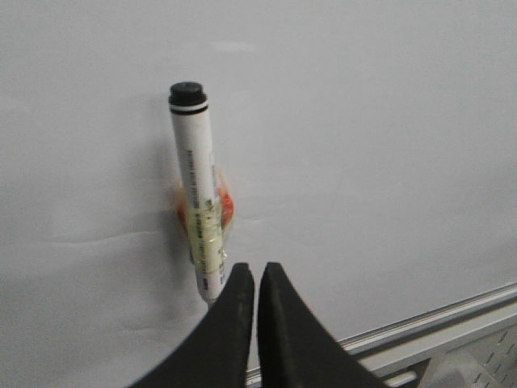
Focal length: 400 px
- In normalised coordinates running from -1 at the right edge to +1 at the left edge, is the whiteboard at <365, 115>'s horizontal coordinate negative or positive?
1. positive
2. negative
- 2
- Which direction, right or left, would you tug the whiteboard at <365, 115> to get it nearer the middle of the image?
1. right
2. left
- 2
